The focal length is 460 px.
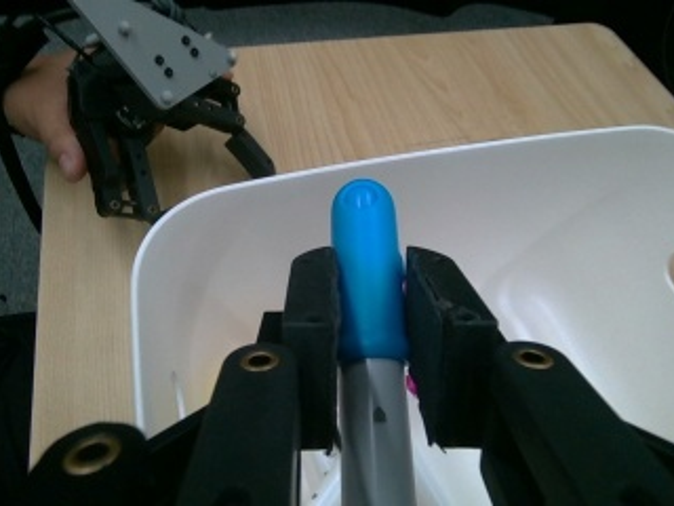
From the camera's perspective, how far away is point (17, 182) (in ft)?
1.149

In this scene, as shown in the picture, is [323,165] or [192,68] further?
[323,165]

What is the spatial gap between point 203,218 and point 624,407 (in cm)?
26.4

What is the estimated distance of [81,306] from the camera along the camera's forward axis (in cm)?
28.6

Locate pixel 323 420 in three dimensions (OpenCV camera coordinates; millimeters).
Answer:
(-2, 27, 74)

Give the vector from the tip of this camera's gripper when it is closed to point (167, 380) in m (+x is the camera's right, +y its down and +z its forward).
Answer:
(-0.068, 0.039, 0.049)

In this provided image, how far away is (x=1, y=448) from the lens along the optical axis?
0.280 metres

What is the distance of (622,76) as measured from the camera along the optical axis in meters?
0.485

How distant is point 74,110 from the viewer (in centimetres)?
26.2

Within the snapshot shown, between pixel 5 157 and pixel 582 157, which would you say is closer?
pixel 582 157

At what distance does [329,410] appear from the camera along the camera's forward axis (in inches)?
2.92

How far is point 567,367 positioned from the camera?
0.216ft

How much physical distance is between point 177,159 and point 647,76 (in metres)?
0.491

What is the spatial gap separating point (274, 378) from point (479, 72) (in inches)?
18.44

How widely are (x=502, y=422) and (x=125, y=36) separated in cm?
23.2

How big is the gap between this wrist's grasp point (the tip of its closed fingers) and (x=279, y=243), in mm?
97

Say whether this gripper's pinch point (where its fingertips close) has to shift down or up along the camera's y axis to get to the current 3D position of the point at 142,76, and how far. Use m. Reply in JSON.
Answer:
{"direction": "up", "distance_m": 0.093}

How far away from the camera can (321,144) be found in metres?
0.386

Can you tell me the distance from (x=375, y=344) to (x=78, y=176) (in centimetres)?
24.7

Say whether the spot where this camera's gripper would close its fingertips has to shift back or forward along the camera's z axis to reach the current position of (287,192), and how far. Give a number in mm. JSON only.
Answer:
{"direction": "forward", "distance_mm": 62}

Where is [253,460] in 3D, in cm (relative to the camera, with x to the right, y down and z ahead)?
(-0.9, 2.3, 5.0)

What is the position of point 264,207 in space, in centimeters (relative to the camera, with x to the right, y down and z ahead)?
(-2.8, -1.8, 17.8)

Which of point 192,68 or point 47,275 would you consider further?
point 47,275

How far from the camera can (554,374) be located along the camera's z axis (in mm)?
65

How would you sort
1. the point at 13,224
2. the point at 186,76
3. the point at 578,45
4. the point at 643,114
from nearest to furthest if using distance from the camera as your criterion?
the point at 186,76
the point at 643,114
the point at 578,45
the point at 13,224

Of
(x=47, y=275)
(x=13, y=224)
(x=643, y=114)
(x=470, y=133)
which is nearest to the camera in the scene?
(x=47, y=275)

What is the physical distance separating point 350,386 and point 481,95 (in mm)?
419
